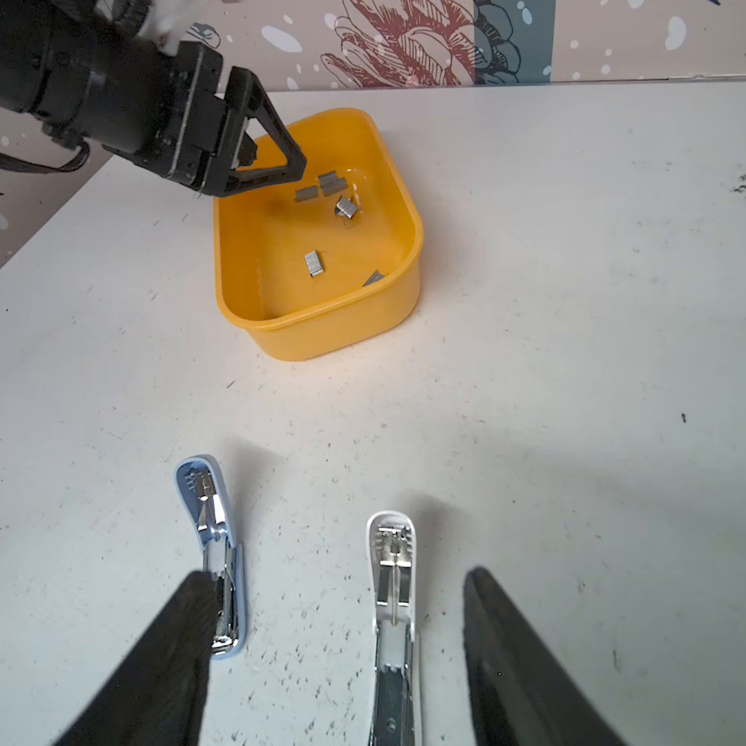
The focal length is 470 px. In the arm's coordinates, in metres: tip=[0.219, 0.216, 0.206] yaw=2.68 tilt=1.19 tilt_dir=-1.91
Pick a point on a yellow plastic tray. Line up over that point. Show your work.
Yellow plastic tray: pixel (305, 316)
Where the gripper would land: (446, 685)
Offset right in the image ≈ -0.057 m
Offset up in the image ≈ 0.189 m
Image right, in the arm's axes = (cos(yaw), sin(yaw)) = (cos(2.68), sin(2.68)) = (-0.895, 0.445)
Image up, in the arm's axes = (-sin(yaw), cos(yaw)) = (-0.445, -0.895)
Move = offset right × image right + offset up × image up = -0.057 × (-0.895, 0.445) + 0.189 × (-0.445, -0.895) = (-0.033, -0.195) m
New position = tip + move = (0.219, 0.216) + (-0.033, -0.195) = (0.186, 0.021) m
Distance to move = √((-0.033)² + (-0.195)²) = 0.198 m
Already lined up (within 0.02 m)? 0.198 ≥ 0.02, so no
